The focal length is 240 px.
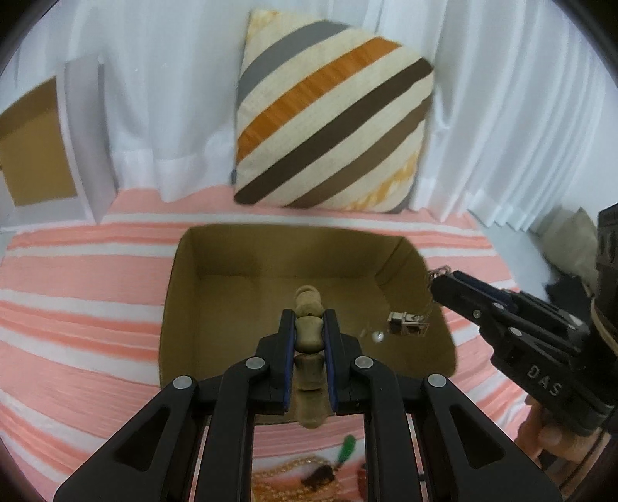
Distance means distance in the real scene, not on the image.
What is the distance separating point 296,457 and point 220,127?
1.660ft

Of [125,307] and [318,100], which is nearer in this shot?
[125,307]

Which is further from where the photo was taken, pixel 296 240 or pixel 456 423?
pixel 296 240

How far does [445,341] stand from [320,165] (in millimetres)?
329

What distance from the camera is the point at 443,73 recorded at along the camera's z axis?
1.094 ft

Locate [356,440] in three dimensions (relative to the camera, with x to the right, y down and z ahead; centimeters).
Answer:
(5.5, 20.5, 20.2)

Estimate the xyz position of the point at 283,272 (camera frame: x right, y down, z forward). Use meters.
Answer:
(-0.032, 0.023, 0.323)

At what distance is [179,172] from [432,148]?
0.529 metres

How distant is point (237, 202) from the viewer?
0.435 metres

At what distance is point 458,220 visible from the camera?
1.981ft

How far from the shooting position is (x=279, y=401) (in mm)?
63

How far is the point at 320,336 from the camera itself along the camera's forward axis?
9.8 cm

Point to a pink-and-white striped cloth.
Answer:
(77, 309)

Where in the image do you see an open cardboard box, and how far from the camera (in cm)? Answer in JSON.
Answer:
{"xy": [185, 293], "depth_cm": 23.0}

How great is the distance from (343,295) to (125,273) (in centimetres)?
32.9

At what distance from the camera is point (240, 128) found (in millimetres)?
352

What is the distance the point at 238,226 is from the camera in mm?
250

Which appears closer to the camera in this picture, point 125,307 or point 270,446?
point 270,446

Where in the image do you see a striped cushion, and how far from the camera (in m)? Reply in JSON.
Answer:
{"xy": [332, 120], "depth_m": 0.343}

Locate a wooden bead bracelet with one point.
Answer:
[308, 332]

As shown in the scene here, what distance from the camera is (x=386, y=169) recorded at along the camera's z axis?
16.56 inches
